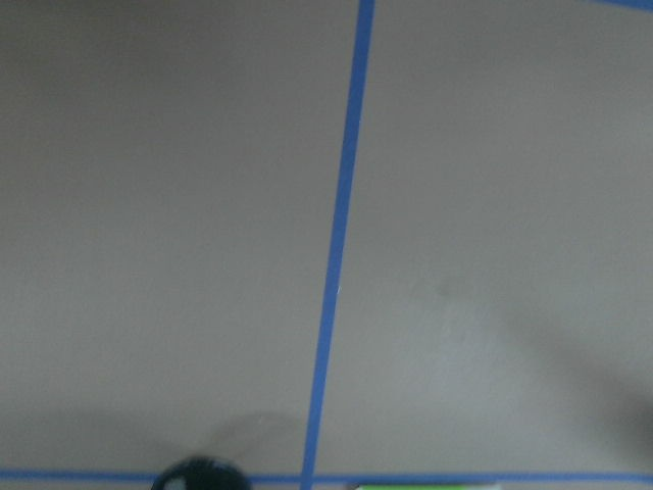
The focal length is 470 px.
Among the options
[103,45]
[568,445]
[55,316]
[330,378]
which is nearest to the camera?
[103,45]

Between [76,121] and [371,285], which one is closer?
[76,121]

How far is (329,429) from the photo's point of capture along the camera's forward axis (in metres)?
0.379

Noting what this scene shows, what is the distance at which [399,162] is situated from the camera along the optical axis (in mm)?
325

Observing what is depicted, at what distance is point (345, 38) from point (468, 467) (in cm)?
35.6

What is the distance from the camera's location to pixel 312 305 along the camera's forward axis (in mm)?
347

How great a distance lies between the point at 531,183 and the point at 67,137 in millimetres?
313

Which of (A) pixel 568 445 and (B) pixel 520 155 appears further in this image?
(A) pixel 568 445

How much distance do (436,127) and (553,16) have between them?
0.104m

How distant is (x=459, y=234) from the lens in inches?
13.60

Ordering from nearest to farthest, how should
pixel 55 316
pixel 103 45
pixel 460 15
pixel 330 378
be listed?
pixel 103 45, pixel 460 15, pixel 55 316, pixel 330 378

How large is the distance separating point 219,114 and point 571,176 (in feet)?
0.827

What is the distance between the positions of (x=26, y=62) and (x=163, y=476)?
29.3cm

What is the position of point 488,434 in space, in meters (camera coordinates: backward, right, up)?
(-0.399, 0.137, -0.158)

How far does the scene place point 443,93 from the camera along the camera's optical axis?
0.316m

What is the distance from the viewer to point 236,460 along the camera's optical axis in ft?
1.234

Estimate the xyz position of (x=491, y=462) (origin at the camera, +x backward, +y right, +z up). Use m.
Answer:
(-0.408, 0.142, -0.187)

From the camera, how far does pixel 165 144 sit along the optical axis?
304 mm

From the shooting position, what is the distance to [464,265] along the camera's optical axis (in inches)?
13.91

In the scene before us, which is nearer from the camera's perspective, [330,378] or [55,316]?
[55,316]

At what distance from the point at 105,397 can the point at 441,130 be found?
0.308m

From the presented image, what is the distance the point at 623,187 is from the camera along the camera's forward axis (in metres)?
0.351

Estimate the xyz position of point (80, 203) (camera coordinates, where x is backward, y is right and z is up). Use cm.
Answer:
(-30.7, -16.0, 2.8)
